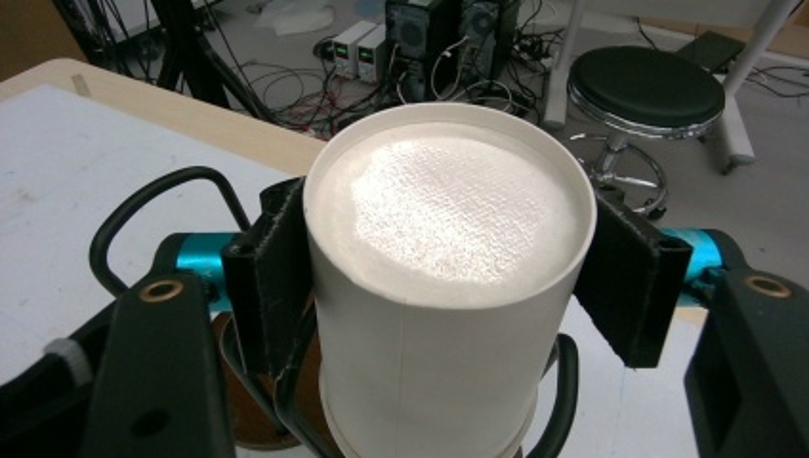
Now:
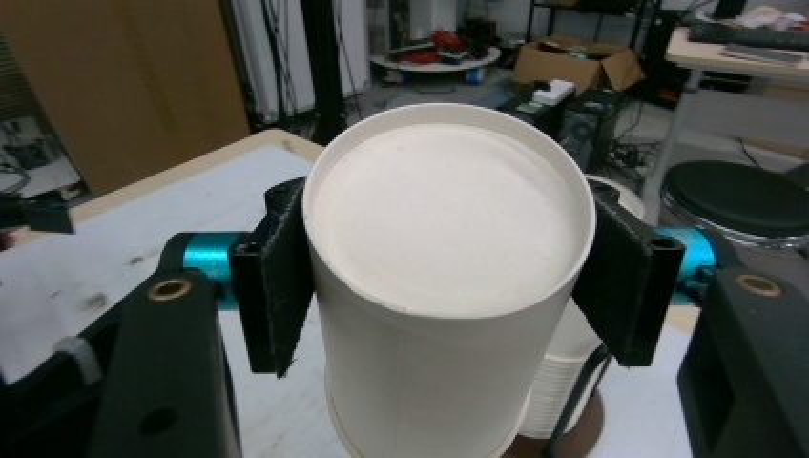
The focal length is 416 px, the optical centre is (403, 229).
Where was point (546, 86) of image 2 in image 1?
out of view
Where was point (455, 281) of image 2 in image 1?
moved
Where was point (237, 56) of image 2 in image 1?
out of view
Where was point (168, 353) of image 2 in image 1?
on the gripper
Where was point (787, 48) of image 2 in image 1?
out of view
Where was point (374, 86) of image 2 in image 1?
out of view
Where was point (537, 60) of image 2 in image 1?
out of view
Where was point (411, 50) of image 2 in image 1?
out of view
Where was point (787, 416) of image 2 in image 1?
on the gripper
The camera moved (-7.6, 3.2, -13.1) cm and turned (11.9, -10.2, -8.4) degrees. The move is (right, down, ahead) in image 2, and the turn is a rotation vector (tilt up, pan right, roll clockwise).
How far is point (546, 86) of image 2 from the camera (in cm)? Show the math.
Same point in image 1: out of view, so can't triangulate
Depth ~ 167.3 cm
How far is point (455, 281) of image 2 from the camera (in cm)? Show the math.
Same point in image 1: it moved, so can't triangulate
Depth ~ 7.9 cm
